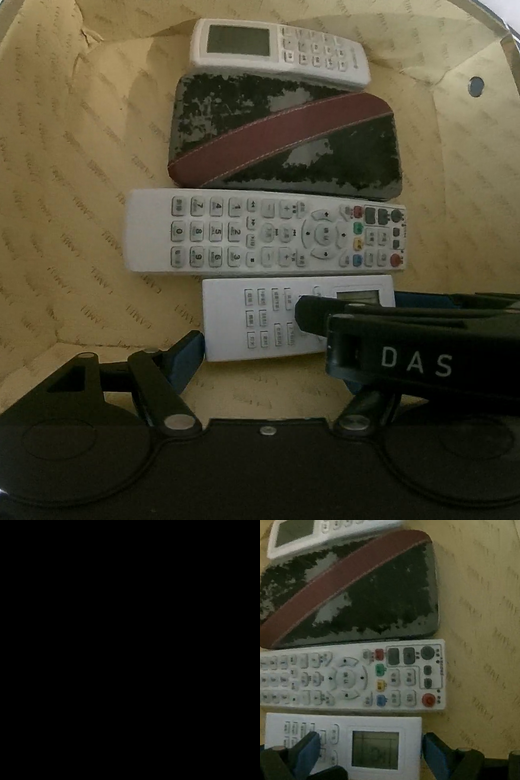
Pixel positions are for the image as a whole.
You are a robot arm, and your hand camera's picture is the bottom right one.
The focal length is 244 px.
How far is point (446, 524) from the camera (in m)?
0.156
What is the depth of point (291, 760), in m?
0.096
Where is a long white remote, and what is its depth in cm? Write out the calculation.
Location: (341, 678)
Edges: (338, 645), (342, 710)
Size in the image = √((342 - 338)² + (710 - 645)²) = 65 px
True size ≈ 4.5 cm
Depth = focal length × true size / size in the image = 244 × 4.5 / 65 = 16.9 cm
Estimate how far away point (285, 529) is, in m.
0.181
